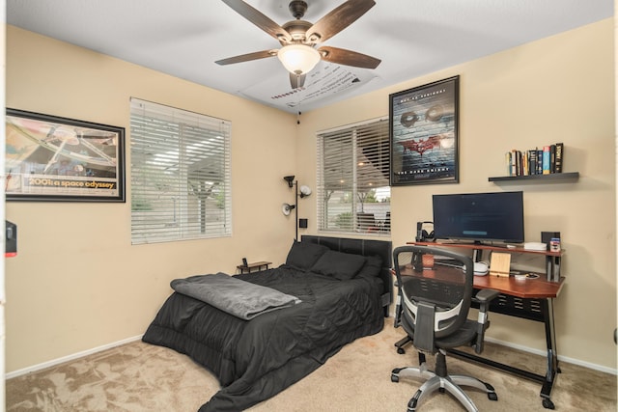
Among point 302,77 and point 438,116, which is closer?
point 302,77

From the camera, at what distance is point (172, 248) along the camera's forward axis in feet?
10.5

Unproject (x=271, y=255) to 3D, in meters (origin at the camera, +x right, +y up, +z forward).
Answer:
(-0.52, -0.68, 4.20)

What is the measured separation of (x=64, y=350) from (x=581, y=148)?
14.9ft

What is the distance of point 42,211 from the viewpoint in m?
2.44

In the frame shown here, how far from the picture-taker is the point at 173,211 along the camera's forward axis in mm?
3258

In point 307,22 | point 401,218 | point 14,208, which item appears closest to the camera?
point 307,22

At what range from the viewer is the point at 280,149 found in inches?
171

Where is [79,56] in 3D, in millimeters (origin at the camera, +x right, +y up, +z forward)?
(-1994, 1302, 2627)

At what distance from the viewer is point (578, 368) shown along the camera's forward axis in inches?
93.8

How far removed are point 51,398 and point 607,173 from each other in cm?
431

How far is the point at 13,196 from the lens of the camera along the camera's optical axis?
2.30 metres

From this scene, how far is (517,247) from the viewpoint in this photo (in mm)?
2477

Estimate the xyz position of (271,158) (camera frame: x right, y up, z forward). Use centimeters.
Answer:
(-52, 66, 423)

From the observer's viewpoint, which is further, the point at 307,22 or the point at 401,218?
the point at 401,218

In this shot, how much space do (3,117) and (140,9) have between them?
2.10 meters

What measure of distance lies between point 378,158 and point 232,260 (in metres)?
2.21

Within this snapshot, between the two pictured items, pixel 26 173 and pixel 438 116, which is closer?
pixel 26 173

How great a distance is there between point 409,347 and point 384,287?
30.7 inches

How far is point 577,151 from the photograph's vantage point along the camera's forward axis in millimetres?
2418

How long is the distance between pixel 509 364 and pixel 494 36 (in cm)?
271

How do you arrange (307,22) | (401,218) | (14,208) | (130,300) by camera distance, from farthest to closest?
(401,218)
(130,300)
(14,208)
(307,22)

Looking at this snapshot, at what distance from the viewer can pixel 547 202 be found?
256cm
